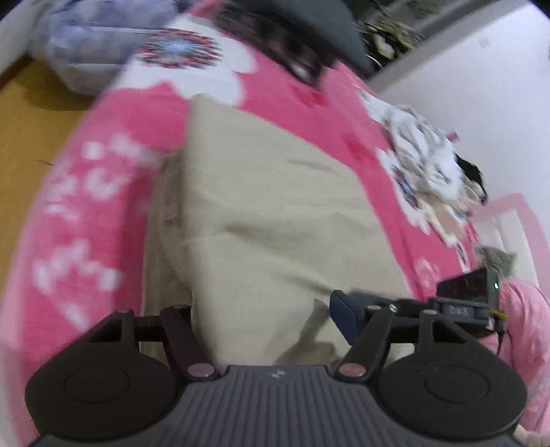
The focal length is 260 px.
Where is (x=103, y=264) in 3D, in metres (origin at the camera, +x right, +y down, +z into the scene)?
(-0.112, 0.019, 0.138)

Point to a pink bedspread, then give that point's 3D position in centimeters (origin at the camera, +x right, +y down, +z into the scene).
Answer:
(102, 154), at (-13.9, -6.5, 16.3)

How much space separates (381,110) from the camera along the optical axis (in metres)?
0.71

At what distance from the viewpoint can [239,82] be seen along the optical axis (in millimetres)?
294

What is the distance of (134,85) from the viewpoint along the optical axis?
204 mm

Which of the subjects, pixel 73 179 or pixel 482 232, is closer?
pixel 73 179

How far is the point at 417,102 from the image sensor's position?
156.7cm

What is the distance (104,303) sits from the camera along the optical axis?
129 mm

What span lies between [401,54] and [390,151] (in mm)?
1746

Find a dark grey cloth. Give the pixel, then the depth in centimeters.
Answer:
(309, 31), 32.9 centimeters

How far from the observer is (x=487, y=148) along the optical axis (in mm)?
1430

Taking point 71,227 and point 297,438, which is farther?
point 71,227

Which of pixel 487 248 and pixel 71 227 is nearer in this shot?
pixel 71 227

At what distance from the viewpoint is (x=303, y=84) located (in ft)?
1.36

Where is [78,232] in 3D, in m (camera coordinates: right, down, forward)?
(-0.134, -0.002, 0.134)

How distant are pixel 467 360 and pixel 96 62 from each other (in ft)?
2.73

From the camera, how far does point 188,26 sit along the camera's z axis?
0.29 m

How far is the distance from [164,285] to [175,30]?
0.38 metres

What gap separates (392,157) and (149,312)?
0.66 metres
